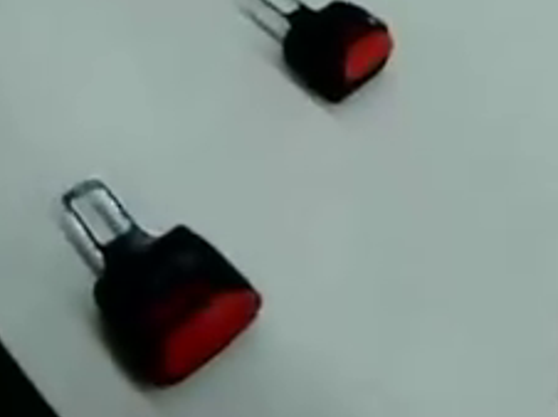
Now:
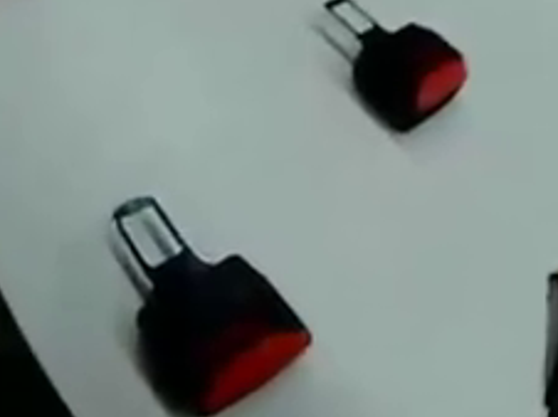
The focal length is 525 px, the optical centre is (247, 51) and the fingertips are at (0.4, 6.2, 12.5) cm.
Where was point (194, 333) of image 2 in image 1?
[148, 304]
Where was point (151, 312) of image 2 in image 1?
[105, 287]
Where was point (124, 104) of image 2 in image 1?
[66, 96]
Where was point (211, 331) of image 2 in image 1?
[163, 301]
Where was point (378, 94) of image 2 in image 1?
[308, 69]
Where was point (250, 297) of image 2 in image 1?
[199, 265]
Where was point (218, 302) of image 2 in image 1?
[168, 272]
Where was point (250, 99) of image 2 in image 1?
[185, 83]
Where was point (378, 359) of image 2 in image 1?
[330, 318]
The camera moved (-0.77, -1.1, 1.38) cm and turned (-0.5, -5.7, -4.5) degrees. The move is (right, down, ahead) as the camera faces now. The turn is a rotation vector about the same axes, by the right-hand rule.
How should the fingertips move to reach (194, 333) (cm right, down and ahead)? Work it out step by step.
Match in image 1: (148, 304)
Lens distortion: too large to triangulate
Depth ≈ 15.9 cm
Right of the camera ≈ -1.8 cm
Down from the camera ≈ 9.6 cm
From the fingertips = (right, down, depth) - fingertips = (-1.8, 9.6, 15.9) - (0.4, 6.2, 12.5) = (-2.2, 3.4, 3.4) cm
Between the fingers? no
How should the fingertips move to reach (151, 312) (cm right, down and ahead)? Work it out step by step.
Match in image 1: (105, 287)
Lens distortion: too large to triangulate
Depth ≈ 17.0 cm
Right of the camera ≈ -3.4 cm
Down from the camera ≈ 9.4 cm
From the fingertips = (right, down, depth) - fingertips = (-3.4, 9.4, 17.0) - (0.4, 6.2, 12.5) = (-3.8, 3.2, 4.5) cm
Between the fingers? no
